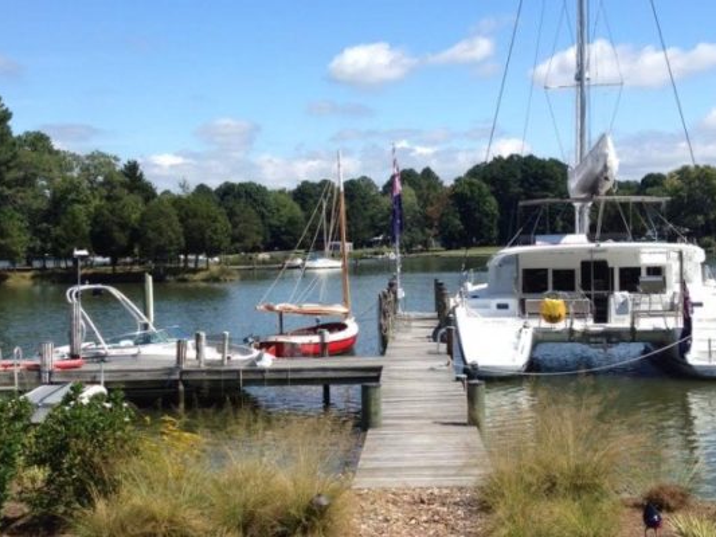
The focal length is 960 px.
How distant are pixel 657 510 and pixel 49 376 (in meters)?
15.4

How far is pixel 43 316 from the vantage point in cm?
4932

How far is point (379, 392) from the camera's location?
47.8 ft

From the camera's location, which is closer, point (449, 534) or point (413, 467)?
point (449, 534)

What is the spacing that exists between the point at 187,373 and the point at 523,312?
874 centimetres

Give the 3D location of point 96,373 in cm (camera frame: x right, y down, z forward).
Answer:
(-570, 230, 2104)

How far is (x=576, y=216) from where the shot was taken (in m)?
28.7

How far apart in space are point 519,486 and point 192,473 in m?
3.06

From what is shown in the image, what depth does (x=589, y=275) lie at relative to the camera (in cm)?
2546

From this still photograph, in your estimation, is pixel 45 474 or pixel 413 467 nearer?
pixel 45 474

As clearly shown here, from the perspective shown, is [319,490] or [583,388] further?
[583,388]

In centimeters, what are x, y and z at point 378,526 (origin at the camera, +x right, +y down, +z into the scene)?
(19, 249, 926)

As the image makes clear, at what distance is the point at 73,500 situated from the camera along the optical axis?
928 cm

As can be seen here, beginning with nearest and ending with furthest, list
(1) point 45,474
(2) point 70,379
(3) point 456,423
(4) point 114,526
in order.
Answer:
(4) point 114,526 < (1) point 45,474 < (3) point 456,423 < (2) point 70,379

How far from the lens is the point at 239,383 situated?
20892 millimetres

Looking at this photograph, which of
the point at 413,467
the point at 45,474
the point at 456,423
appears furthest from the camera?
the point at 456,423

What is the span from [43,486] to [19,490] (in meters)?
0.89

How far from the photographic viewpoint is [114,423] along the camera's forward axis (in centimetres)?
938

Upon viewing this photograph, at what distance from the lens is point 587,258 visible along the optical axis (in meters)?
25.0

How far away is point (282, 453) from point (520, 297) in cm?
1587

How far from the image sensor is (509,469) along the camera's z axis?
9.29 m

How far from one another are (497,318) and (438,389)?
6125 mm

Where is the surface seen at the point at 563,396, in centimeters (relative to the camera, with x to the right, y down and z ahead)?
(412, 257, 1921)
